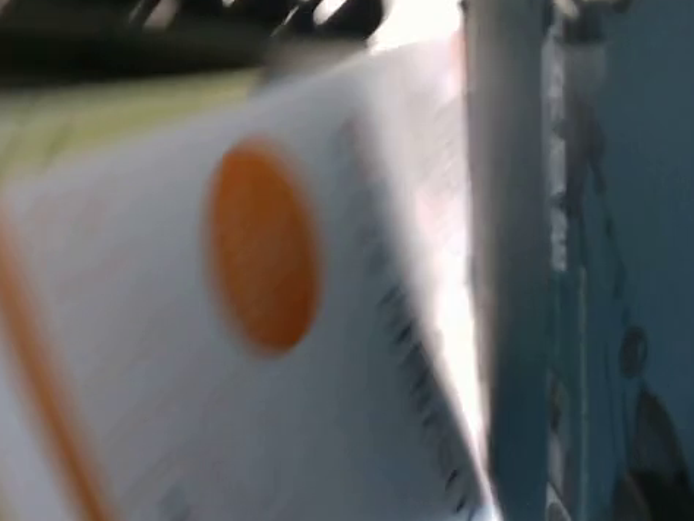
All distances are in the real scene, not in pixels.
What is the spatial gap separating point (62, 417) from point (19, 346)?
18 mm

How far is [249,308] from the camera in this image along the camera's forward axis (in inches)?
9.70

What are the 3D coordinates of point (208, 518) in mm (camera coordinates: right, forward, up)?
(-34, 217, -64)

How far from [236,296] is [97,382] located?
0.054m

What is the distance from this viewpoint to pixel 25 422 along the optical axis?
181 millimetres

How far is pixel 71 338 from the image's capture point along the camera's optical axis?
19.5cm

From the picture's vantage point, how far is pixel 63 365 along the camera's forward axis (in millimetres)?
191

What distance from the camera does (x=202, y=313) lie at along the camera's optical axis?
0.752 ft

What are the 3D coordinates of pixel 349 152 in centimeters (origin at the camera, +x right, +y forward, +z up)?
(0.1, 32.2, 3.9)

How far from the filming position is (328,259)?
0.290m

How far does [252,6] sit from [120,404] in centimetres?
26.5

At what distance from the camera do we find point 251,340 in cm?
24.4

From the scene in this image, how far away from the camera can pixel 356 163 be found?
1.069ft

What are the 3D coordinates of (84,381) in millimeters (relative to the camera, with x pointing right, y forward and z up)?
(-57, 195, -27)

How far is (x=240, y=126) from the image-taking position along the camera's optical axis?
263mm
